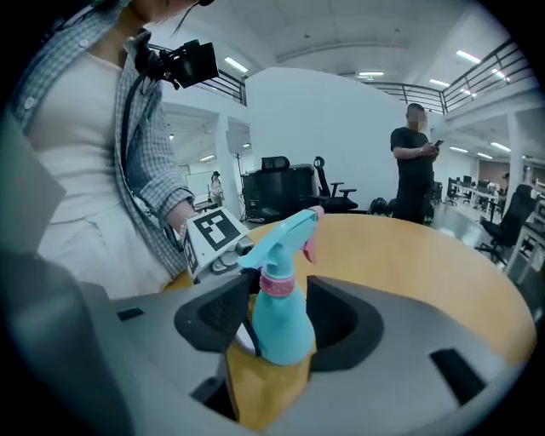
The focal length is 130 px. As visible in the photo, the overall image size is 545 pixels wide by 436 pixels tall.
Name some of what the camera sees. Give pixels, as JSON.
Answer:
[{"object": "bottle", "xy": [281, 328]}]

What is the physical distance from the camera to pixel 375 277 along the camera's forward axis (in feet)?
0.79

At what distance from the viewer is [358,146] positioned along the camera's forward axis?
2.04m

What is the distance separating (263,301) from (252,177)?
2718mm

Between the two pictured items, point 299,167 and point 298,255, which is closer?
point 298,255

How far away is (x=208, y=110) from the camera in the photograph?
2169 millimetres

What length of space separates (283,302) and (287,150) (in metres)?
2.93

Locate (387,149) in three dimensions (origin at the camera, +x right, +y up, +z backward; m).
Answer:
(2.164, 1.250, -1.830)

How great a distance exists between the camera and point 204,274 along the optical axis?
139mm

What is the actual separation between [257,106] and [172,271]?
379.4cm

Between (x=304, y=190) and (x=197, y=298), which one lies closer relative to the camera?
(x=197, y=298)

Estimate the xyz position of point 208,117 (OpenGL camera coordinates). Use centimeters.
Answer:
(-159.4, 230.3, -242.7)

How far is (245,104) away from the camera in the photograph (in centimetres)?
303.5

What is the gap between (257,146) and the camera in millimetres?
2990

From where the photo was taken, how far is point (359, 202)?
233.1 cm

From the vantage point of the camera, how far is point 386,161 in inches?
75.18

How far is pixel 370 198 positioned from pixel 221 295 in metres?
2.93
